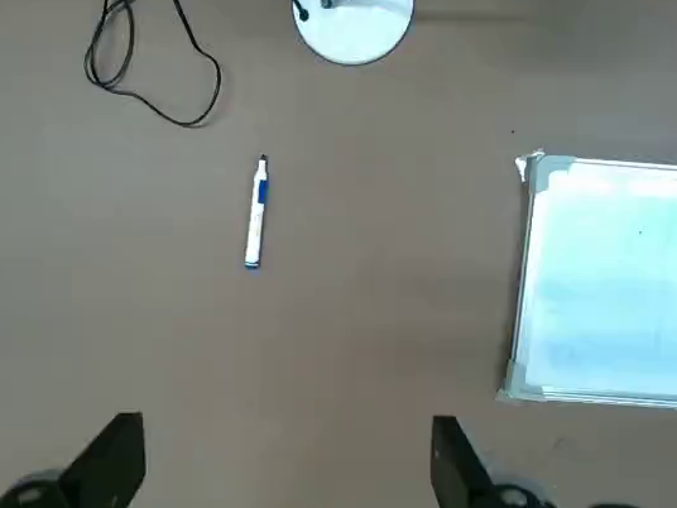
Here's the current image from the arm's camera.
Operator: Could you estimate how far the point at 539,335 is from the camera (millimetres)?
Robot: 605 millimetres
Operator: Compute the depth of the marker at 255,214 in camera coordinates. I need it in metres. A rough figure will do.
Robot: 0.58 metres
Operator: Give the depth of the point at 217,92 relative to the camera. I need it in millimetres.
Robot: 577 millimetres
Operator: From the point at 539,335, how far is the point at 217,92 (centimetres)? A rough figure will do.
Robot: 49 centimetres
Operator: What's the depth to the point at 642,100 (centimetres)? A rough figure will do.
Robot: 59 centimetres
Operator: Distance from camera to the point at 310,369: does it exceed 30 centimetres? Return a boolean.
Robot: true
